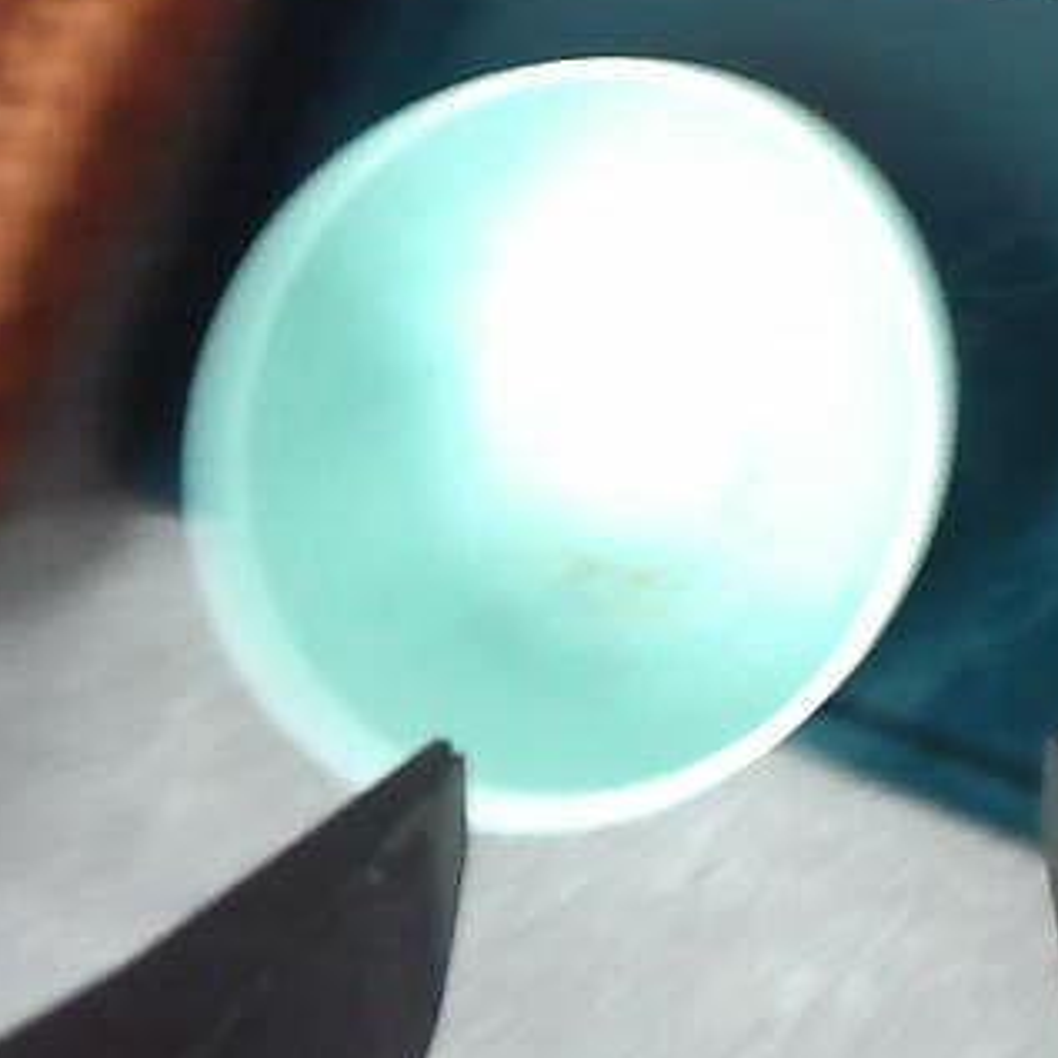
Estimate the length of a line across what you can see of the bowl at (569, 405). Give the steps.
Physical span ≈ 12.3 cm
Opposite edges: (569, 61), (569, 829)
Span in pixels = 829 − 61 = 768 px
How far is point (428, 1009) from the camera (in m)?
0.112
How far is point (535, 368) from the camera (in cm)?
29.0
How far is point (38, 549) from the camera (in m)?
0.317
